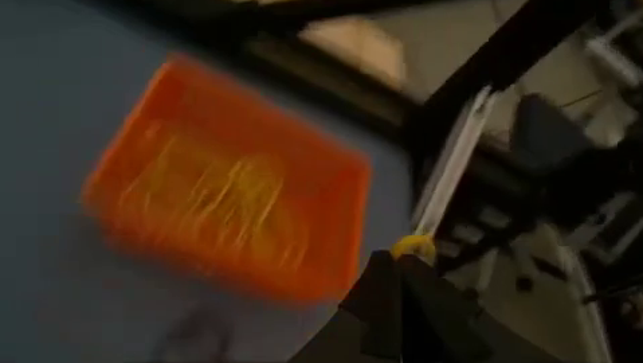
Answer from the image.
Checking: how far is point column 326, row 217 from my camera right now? 12.4 in
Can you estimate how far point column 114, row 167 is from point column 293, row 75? 8.3 in
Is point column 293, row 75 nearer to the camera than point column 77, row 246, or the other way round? Point column 77, row 246
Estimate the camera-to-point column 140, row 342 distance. 9.7 in
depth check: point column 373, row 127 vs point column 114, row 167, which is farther Point column 373, row 127
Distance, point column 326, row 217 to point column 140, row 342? 5.5 in
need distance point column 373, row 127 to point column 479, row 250 10.1 in
